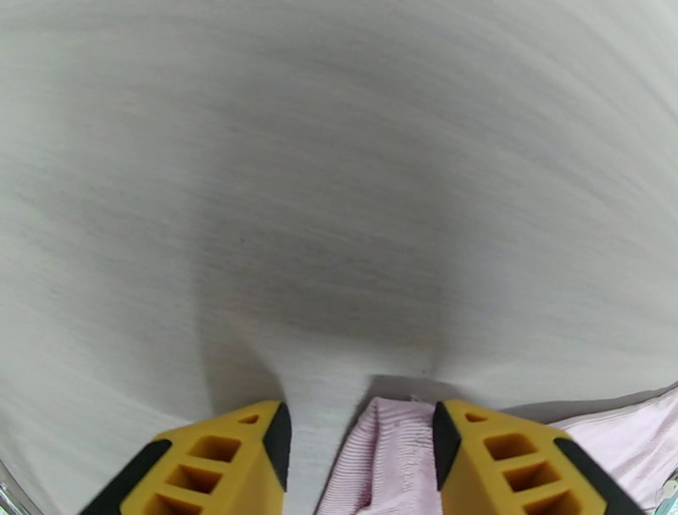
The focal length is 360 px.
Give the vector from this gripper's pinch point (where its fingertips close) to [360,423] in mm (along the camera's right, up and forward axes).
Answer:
(0, -2, 4)

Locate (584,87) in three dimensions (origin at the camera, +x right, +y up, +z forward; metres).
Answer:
(0.070, 0.049, 0.081)

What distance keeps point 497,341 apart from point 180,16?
12.0 cm

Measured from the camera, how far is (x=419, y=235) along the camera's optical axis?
0.083 m

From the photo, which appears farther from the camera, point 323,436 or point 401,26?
point 323,436

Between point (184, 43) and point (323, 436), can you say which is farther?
point (323, 436)

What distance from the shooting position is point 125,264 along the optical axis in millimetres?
72

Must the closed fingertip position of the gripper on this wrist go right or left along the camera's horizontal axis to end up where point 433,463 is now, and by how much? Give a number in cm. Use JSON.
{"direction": "right", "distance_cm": 2.5}

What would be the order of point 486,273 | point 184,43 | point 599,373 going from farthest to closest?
point 599,373 > point 486,273 > point 184,43

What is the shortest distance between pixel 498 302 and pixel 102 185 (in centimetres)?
10.7

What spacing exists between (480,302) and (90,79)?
0.118 meters

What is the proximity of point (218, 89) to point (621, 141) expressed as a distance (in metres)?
0.121

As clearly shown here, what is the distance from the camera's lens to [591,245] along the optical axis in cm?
9.4

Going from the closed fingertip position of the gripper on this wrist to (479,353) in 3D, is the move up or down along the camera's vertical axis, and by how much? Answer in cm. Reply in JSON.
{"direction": "up", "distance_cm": 1.8}

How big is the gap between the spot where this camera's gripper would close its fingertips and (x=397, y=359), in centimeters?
2.2

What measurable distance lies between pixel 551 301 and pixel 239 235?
90 millimetres

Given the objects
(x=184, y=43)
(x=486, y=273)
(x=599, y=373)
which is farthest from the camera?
(x=599, y=373)

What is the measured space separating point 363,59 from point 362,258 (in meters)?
0.046

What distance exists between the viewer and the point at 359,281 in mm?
83

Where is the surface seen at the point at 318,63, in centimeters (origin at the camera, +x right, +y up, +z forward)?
(-0.8, 4.0, 7.0)

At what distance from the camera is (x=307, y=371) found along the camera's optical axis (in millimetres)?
87

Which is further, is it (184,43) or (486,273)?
(486,273)

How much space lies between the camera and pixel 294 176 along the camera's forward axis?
0.246ft

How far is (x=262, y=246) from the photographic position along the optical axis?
0.077 metres

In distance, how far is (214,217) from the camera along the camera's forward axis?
0.074 metres

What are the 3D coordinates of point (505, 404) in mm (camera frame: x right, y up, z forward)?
(51, -52, 103)

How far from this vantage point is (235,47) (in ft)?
0.214
